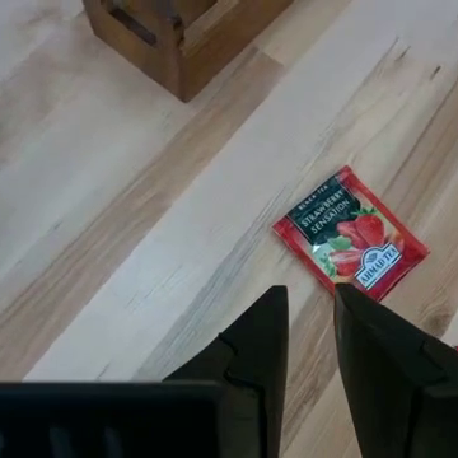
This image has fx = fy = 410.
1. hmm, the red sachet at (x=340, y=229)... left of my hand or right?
Right
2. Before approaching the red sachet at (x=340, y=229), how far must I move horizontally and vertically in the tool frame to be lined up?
Right 1.1 inches / down 1.1 inches
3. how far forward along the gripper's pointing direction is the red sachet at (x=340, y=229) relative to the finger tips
5.5 inches
